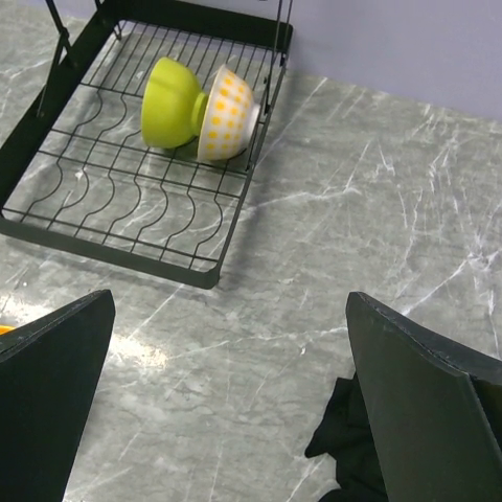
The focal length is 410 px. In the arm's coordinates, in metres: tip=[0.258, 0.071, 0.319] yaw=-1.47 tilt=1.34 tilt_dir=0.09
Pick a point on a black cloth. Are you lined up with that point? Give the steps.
Black cloth: pixel (342, 436)
Going straight down, the gripper lands at: (235, 401)
Offset right in the picture ≈ 0.104 m
Offset up in the picture ≈ -0.035 m
Picture right, in the arm's axes = (cos(yaw), sin(yaw)) = (cos(-1.47), sin(-1.47)) = (0.101, -0.995)
Picture up, in the arm's axes = (-sin(yaw), cos(yaw)) = (0.995, 0.101)
Move = offset right · picture right + offset up · picture up = 0.104 · (0.101, -0.995) + (-0.035) · (0.995, 0.101) = (-0.024, -0.107) m
New position = tip + move = (0.258, 0.071) + (-0.024, -0.107) = (0.234, -0.036) m
Distance to move = √((-0.024)² + (-0.107)²) = 0.110 m
Lined up (within 0.02 m)? 0.110 ≥ 0.02, so no
